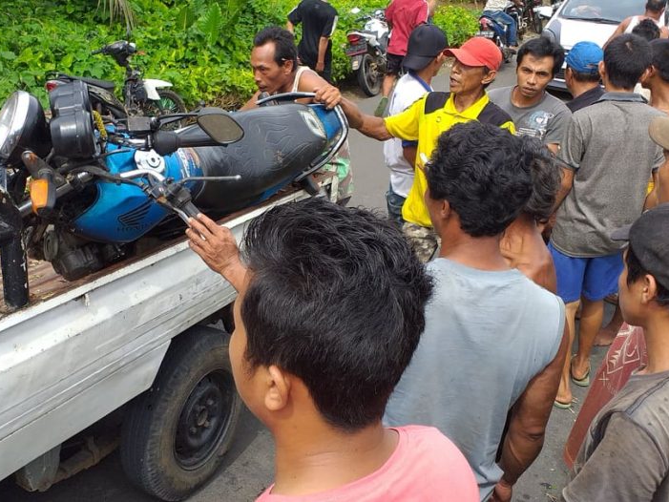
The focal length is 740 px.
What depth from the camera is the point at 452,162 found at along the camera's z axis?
2100mm

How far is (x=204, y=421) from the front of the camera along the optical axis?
3.20 metres

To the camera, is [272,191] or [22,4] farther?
[22,4]

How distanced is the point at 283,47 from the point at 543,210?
2109 millimetres

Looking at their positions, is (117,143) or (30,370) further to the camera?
(117,143)

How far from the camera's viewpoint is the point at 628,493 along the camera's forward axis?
163cm

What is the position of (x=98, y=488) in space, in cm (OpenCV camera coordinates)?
(-106, 107, 326)

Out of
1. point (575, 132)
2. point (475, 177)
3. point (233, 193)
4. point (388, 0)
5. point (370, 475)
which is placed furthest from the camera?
point (388, 0)

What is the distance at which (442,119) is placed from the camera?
143 inches

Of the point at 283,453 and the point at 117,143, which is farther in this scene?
the point at 117,143

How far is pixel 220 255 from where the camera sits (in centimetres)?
215

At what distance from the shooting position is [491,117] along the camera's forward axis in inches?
142

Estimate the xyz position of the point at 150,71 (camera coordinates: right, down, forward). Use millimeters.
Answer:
(-1979, -1934, 7836)

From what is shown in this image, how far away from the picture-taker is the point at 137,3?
29.8 ft

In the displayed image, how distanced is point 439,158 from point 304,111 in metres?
1.57

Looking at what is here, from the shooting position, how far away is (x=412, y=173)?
13.8 feet

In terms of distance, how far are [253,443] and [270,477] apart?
0.26 meters

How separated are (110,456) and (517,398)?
214cm

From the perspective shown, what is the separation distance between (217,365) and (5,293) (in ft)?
3.48

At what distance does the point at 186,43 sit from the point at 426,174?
720 cm

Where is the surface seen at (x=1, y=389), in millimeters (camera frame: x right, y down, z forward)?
(-983, 410, 2120)

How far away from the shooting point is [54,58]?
7.49 metres

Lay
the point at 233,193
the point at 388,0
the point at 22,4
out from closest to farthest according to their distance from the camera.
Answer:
the point at 233,193 < the point at 22,4 < the point at 388,0
